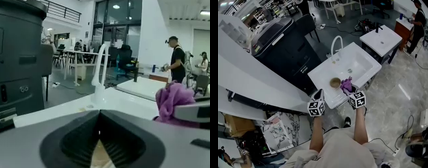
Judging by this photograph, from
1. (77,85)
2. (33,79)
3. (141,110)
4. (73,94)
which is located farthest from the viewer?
(77,85)

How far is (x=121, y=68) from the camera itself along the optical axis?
3110 mm

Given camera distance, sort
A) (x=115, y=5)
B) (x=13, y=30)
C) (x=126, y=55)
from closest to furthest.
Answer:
(x=13, y=30)
(x=126, y=55)
(x=115, y=5)

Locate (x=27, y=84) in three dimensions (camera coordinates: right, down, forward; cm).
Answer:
(-40.7, 1.8, 46.9)

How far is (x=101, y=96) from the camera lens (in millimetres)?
592

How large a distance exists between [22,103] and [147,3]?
5.018 metres

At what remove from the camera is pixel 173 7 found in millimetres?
2290

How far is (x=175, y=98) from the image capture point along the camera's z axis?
0.183m

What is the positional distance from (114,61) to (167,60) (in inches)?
85.71

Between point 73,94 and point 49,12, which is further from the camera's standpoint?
point 49,12

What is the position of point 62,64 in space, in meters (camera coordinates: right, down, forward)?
(-1.594, -0.686, 3.662)

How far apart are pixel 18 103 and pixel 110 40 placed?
5.154 metres

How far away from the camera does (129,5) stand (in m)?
3.975

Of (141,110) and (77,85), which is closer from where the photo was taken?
(141,110)

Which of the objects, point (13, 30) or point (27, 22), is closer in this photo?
point (13, 30)

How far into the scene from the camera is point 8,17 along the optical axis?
26.2 cm

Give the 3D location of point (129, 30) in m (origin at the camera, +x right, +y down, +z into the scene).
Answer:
(1.233, -2.485, 4.390)

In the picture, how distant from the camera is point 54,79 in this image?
2.209m

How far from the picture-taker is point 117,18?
4.460 meters

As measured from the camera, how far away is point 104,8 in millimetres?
4612

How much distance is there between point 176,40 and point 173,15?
215.0 cm

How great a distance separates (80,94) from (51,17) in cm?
444.5

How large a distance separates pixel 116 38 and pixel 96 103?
4854 millimetres
